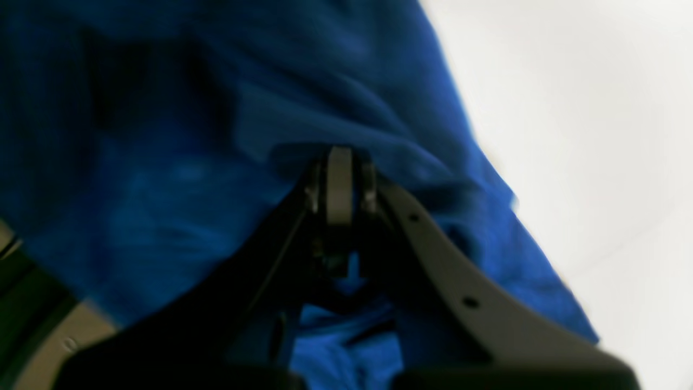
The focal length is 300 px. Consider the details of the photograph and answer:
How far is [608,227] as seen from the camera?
0.656 feet

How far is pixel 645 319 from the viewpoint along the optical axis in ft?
0.82

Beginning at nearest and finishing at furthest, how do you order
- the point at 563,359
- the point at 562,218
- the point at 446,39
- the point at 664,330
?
the point at 563,359 < the point at 446,39 < the point at 562,218 < the point at 664,330

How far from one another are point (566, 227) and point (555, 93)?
0.09m

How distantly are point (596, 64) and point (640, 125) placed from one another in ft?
0.18

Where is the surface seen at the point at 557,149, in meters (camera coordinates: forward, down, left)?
(0.169, -0.026, -0.120)

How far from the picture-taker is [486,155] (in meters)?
0.16

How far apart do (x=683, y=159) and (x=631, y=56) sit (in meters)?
0.09

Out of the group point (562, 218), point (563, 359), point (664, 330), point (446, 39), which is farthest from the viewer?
point (664, 330)

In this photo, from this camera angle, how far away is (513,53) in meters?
0.14

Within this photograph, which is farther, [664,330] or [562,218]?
[664,330]

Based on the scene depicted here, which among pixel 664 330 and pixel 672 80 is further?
pixel 664 330

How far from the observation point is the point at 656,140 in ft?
0.59

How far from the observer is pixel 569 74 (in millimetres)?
153

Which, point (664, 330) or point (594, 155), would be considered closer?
point (594, 155)

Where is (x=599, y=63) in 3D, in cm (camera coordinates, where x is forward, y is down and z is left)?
(15.4, -6.9, -13.2)

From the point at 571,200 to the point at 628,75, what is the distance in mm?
74

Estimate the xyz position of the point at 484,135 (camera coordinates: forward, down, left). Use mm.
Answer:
(156, -32, -72)

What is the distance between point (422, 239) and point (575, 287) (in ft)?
0.70

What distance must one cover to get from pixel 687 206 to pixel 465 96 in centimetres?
20.5

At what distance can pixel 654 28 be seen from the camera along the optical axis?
152 millimetres

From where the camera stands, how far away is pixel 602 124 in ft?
0.55

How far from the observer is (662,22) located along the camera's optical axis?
15.2 centimetres
